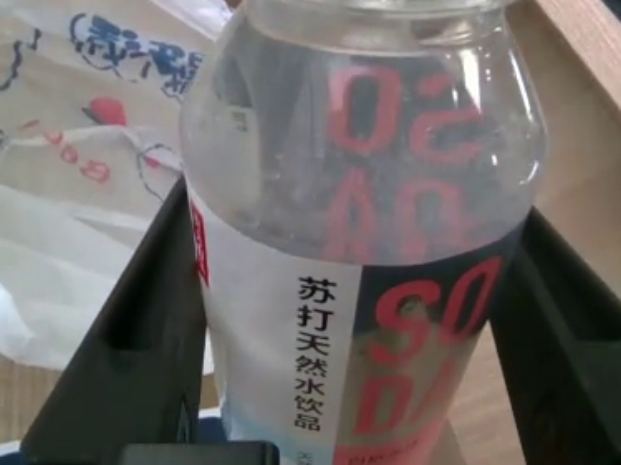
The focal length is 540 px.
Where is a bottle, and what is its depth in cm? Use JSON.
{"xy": [366, 162], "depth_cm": 7.3}
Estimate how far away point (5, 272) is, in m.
0.224
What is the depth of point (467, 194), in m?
0.076
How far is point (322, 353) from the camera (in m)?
0.089
